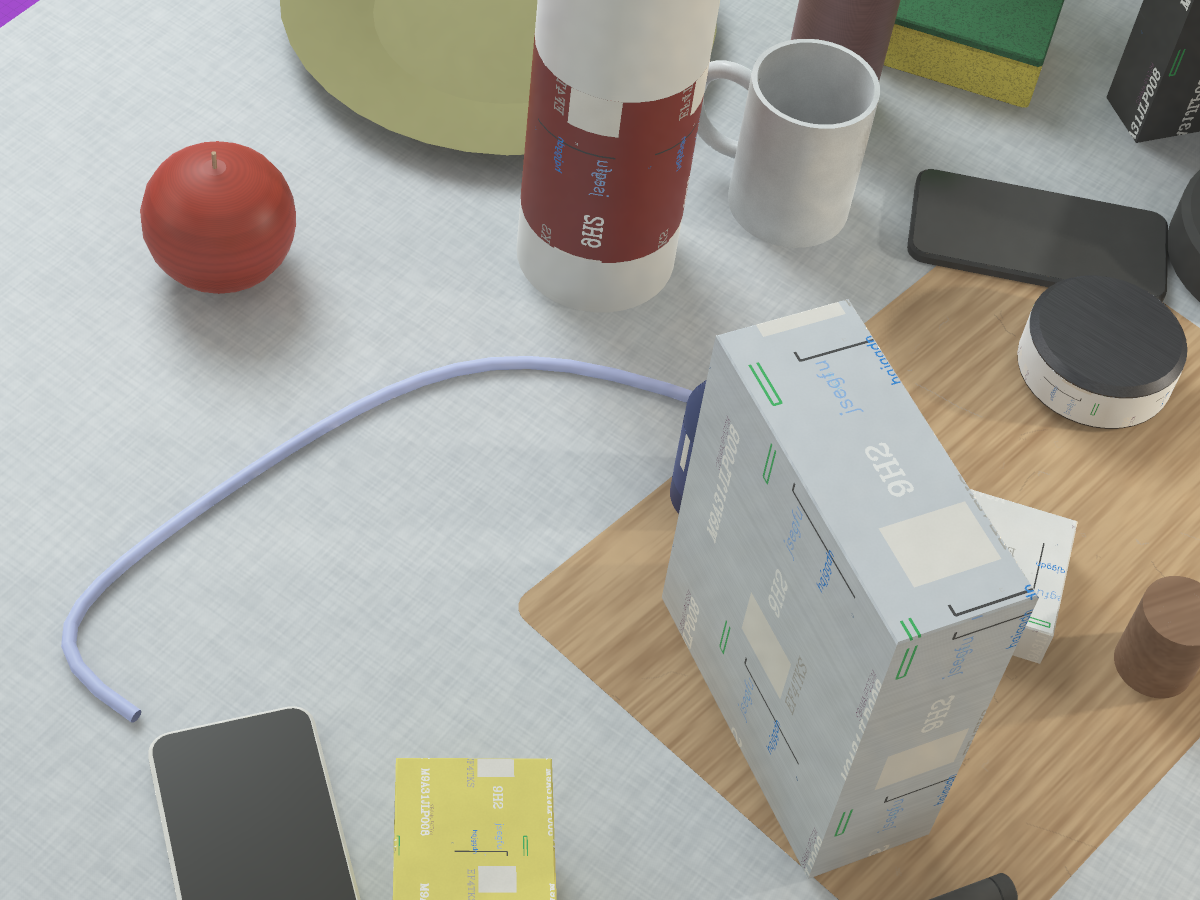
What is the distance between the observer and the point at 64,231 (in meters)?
1.141

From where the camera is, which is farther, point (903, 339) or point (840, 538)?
point (903, 339)

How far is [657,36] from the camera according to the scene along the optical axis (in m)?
0.987

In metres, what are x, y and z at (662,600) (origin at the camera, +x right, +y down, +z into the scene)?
(0.031, 0.074, 1.031)

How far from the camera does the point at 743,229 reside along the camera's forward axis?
1.188 metres

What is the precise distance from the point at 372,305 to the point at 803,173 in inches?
9.56

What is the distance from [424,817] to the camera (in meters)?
0.867

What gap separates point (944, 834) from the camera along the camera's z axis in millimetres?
967

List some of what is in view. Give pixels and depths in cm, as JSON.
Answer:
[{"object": "box", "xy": [838, 585], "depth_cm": 82.5}, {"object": "phone", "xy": [1033, 233], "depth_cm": 119.5}]

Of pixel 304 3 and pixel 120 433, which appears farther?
pixel 304 3

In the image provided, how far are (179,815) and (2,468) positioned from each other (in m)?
0.220

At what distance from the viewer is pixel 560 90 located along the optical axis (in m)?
1.028

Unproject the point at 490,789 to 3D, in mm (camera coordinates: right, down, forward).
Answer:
(-46, 141, 877)

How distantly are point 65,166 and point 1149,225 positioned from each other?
2.015 ft

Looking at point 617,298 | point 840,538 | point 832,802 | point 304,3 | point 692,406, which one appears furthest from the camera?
point 304,3

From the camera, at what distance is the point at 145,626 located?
3.268 ft

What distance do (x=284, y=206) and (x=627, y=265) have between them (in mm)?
182

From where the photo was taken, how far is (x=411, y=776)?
2.879 ft
